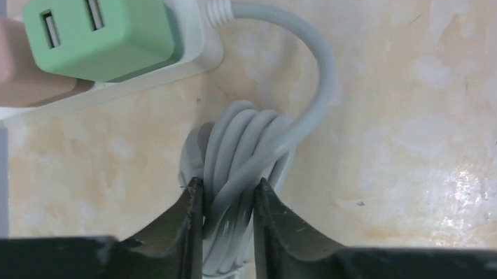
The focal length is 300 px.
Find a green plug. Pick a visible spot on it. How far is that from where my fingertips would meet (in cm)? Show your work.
Where the fingertips would meet: pixel (231, 185), depth ≈ 14.9 cm
Green plug: pixel (101, 25), depth ≈ 10.0 cm
Ahead = object depth − fingertip depth = 10.0 − 14.9 = -4.9 cm
Right of the fingertips ≈ -4.3 cm
Down from the fingertips ≈ -5.9 cm
Distance = √(ahead² + right² + down²) = √((-4.9)² + (-4.3)² + (-5.9)²) = 8.8 cm
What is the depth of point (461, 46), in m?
0.140
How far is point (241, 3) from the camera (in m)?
0.151
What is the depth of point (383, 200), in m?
0.157
